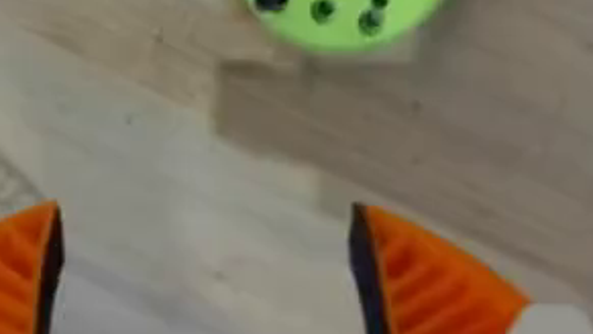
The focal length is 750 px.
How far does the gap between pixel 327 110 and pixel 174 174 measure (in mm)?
79

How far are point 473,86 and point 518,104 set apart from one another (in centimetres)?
1.9

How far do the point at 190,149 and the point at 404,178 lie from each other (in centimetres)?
9.8

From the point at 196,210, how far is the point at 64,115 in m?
0.079

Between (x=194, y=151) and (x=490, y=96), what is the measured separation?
131 millimetres

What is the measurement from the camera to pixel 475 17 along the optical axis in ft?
1.013

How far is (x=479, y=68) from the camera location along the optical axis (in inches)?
12.40

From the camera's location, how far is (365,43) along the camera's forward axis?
29.7cm

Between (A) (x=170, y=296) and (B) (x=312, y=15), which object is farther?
(A) (x=170, y=296)

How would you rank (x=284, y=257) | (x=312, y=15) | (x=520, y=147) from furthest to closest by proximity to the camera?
(x=284, y=257) → (x=520, y=147) → (x=312, y=15)

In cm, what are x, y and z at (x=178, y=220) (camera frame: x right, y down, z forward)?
(-5.8, 2.6, 36.1)

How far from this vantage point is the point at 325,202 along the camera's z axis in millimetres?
346

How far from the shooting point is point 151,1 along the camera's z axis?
327 millimetres

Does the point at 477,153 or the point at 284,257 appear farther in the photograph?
the point at 284,257

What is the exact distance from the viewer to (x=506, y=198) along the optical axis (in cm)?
33.2

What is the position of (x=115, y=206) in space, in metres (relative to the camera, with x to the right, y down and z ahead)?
(-0.091, 0.020, 0.364)

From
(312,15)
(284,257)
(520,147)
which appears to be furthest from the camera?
(284,257)

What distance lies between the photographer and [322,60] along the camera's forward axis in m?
0.324

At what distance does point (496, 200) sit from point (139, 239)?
169 mm

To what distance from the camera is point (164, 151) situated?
13.76 inches

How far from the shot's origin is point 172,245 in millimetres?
366

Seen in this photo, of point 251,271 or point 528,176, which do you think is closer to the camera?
point 528,176

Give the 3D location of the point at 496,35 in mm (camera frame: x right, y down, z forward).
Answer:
(78, -52, 310)
